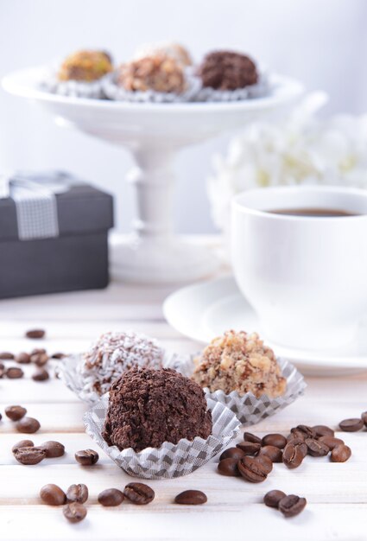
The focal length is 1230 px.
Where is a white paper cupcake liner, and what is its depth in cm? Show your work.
Location: (167, 452)
Edges: (97, 443), (237, 435)
Span in pixels = sqrt((237 - 97)**2 + (443 - 435)**2) = 140 px
Real span ~ 4.5 cm
Distance = focal length * real span / span in pixels = 1230 * 4.5 / 140 = 39.5 cm
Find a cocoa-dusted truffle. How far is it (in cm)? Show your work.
Location: (155, 410)
Edges: (107, 414), (206, 405)
Span in pixels = sqrt((206 - 107)**2 + (414 - 405)**2) = 99 px
Real span ~ 3.3 cm
Distance = focal length * real span / span in pixels = 1230 * 3.3 / 99 = 41.0 cm
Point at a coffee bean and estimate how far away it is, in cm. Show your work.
Location: (252, 469)
Edges: (238, 461), (266, 477)
Span in pixels = sqrt((266 - 238)**2 + (477 - 461)**2) = 32 px
Real span ~ 1.0 cm
Distance = focal length * real span / span in pixels = 1230 * 1.0 / 32 = 38.4 cm
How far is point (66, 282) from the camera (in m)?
0.601
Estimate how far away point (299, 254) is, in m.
0.483
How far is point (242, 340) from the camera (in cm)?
45.1
